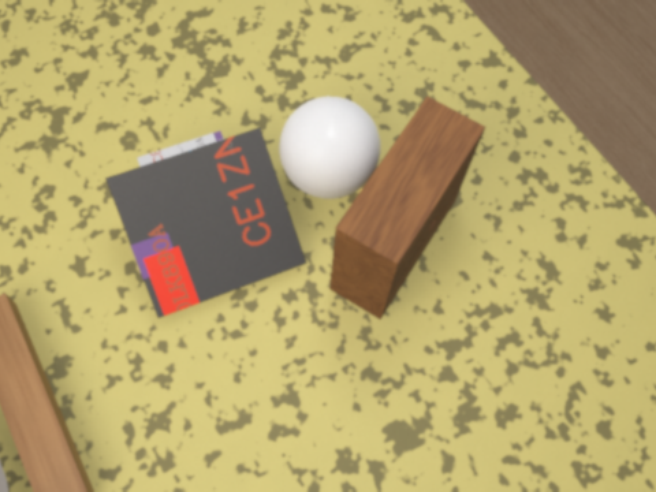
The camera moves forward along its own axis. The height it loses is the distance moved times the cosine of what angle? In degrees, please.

24 degrees.

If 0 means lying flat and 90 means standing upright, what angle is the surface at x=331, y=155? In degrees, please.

39 degrees.

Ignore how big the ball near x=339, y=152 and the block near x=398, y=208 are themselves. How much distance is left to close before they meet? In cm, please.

1.1 centimetres.

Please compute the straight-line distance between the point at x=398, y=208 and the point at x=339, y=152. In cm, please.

6.1 centimetres.

